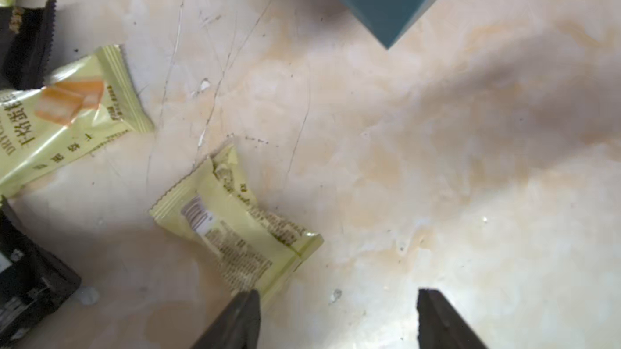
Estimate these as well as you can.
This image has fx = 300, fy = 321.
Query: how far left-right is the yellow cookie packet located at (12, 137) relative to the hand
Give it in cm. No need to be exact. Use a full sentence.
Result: In the left-right direction, the yellow cookie packet located at (12, 137) is displaced from the claw by 16 cm left.
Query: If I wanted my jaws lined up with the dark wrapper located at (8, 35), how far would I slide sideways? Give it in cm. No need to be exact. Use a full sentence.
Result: Measured sideways from the fingers, the position of the dark wrapper located at (8, 35) is 16 cm left.
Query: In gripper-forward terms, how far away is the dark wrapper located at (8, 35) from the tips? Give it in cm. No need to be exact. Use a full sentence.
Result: The approach depth from the fingertips to the dark wrapper located at (8, 35) is about 9 cm.
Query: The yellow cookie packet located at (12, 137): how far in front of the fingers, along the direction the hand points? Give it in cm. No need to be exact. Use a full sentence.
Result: The forward distance from the fingertips along the approach axis to the yellow cookie packet located at (12, 137) is 7 cm.
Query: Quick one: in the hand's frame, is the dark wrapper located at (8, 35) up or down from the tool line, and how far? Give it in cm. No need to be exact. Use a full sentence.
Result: Aligning the fingers with the dark wrapper located at (8, 35), as seen in the wrist camera, takes a vertical move of 6 cm up.
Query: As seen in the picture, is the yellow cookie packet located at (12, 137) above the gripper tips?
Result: Yes.
